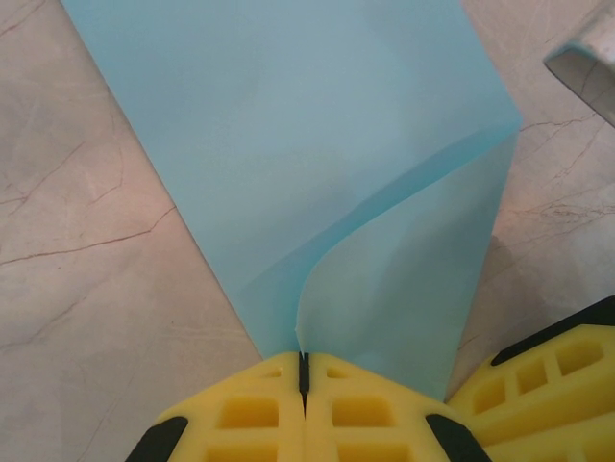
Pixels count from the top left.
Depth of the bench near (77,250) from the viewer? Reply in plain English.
It's about 82 mm away.

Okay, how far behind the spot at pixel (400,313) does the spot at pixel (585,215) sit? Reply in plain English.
Just about 23 mm.

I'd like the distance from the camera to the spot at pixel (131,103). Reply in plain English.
I'd estimate 86 mm.

